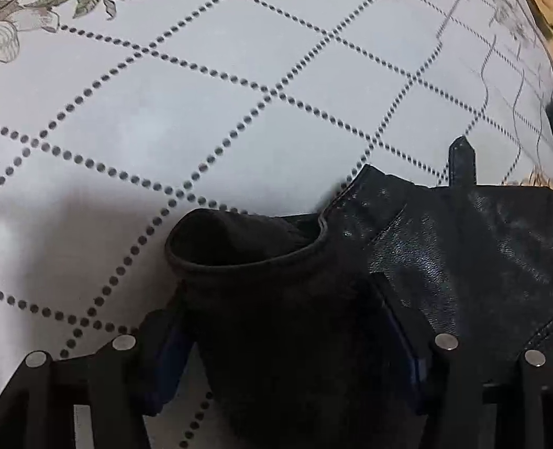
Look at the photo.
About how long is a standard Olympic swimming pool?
50 metres
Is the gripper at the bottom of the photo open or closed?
The gripper is open.
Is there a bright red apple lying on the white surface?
No, there is no red apple on it.
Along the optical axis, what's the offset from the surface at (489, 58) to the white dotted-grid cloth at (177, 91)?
approx. -10.3 centimeters
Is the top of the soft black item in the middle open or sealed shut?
Open
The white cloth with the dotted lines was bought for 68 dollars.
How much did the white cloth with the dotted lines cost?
68 dollars
